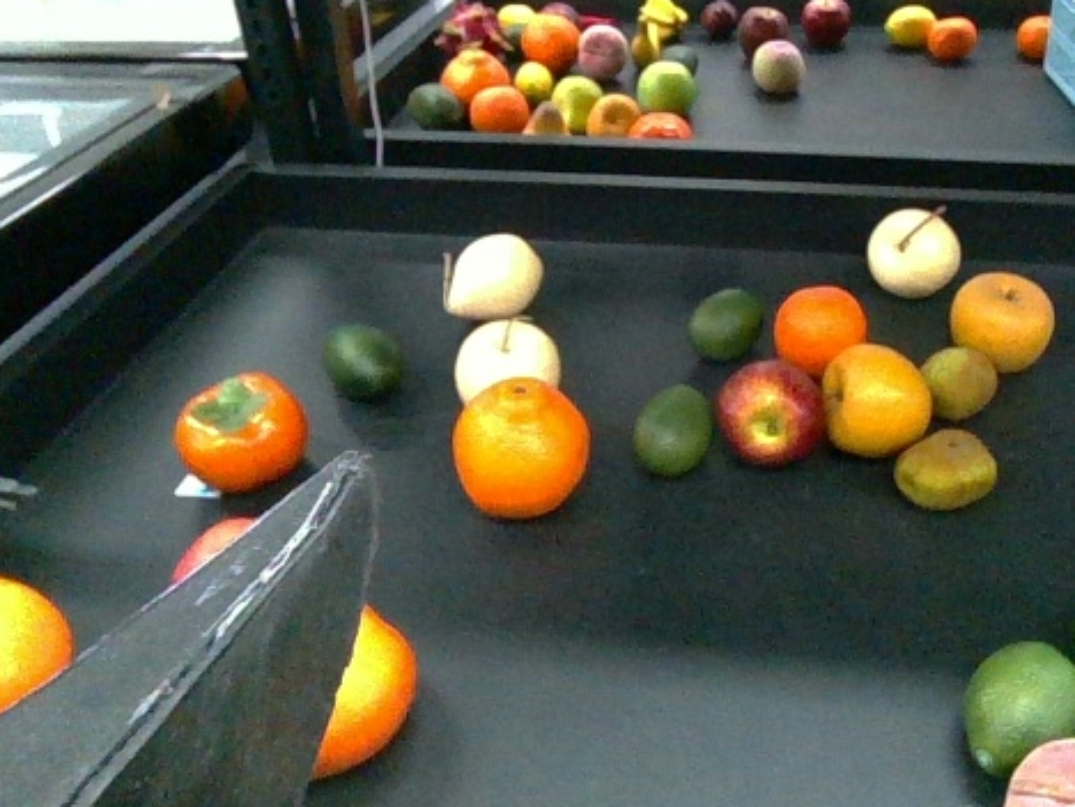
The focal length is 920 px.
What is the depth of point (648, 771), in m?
0.511
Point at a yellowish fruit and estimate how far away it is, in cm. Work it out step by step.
Pixel: (963, 382)
Edges: (951, 348), (972, 414)
Size in pixels = √((972 − 951)² + (414 − 348)²) = 69 px
Real size ≈ 5.7 cm
Distance = focal length × real size / size in pixels = 920 × 5.7 / 69 = 76.0 cm
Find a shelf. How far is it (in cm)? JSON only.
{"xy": [690, 619], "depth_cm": 59.9}
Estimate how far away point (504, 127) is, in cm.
139.4
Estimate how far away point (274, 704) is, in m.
0.078
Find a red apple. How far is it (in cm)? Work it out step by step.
Pixel: (775, 412)
Edges: (760, 361), (780, 464)
Size in pixels = √((780 − 760)² + (464 − 361)²) = 105 px
Real size ≈ 8.3 cm
Distance = focal length × real size / size in pixels = 920 × 8.3 / 105 = 72.7 cm
